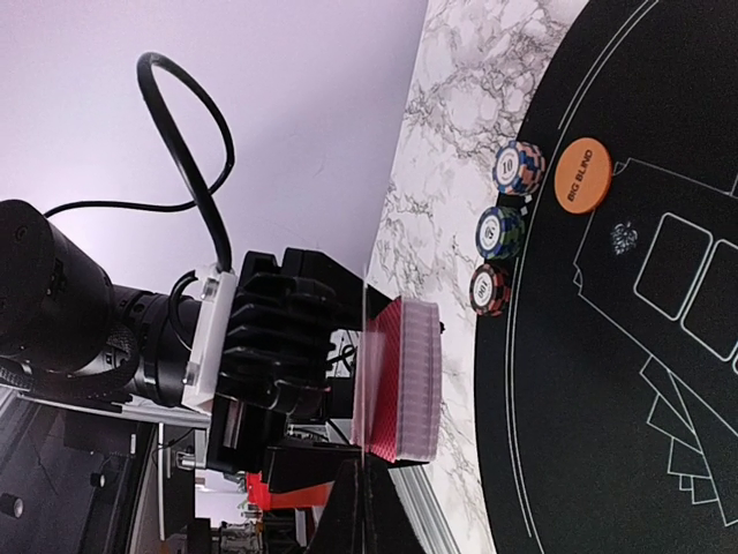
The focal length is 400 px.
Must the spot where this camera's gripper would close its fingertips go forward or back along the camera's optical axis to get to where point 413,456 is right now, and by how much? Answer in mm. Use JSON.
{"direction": "forward", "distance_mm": 40}

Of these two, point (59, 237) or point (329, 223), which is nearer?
point (59, 237)

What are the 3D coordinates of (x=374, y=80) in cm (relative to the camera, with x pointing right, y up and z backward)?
(2.3, 30.4, -57.4)

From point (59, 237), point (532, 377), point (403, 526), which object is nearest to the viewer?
point (403, 526)

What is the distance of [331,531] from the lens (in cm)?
6.2

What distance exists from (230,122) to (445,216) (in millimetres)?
380

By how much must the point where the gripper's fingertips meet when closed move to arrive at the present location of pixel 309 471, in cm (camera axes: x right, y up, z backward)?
(-2.2, -3.1, -5.9)

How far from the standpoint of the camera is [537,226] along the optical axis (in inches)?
10.29

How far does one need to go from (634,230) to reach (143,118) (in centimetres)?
65.5

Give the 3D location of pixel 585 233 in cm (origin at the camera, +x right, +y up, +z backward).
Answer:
(13.8, 2.5, -21.5)

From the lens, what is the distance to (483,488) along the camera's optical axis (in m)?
0.275

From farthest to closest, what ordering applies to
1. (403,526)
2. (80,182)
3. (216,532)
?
(216,532)
(80,182)
(403,526)

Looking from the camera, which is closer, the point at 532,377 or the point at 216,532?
the point at 532,377

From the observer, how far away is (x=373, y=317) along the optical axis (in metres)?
0.186

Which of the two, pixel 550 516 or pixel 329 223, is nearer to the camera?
pixel 550 516

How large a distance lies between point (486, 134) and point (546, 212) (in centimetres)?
12.5

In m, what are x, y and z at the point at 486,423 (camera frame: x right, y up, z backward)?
(0.100, -0.118, -0.290)

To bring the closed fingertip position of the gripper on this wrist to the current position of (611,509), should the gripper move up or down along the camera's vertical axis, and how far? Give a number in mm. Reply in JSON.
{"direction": "down", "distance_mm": 75}

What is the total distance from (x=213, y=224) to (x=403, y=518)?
0.083m

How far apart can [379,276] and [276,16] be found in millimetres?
433

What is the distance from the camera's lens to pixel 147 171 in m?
0.585

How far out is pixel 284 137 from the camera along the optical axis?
1.970 ft

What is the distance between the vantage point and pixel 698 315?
0.136 metres

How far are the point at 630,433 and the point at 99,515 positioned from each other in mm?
5047

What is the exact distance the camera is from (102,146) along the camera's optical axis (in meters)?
0.547

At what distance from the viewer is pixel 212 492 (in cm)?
315.2

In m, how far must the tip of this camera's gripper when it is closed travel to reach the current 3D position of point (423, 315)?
0.072
